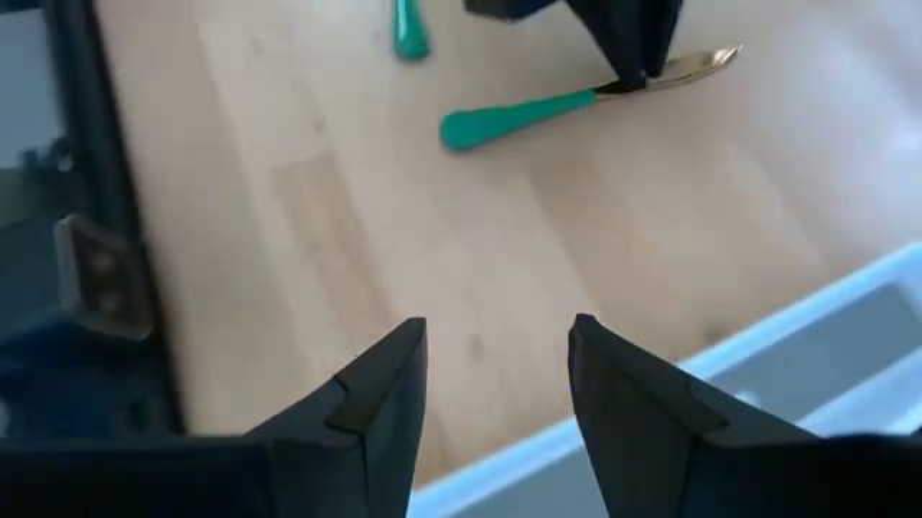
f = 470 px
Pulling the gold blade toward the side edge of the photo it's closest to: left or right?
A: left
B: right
B: right
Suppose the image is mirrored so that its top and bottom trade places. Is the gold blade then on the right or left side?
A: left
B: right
B: right
